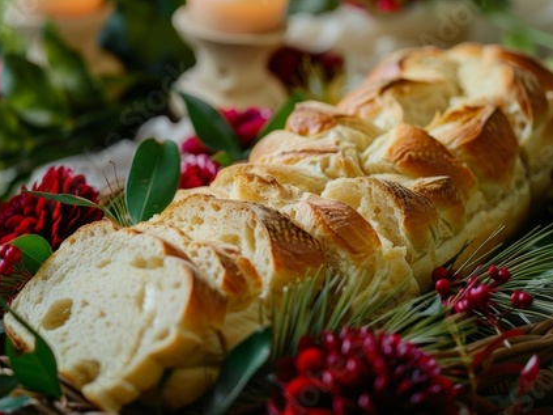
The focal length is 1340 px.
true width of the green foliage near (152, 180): 1.3 inches
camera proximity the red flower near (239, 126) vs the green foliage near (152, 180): the green foliage
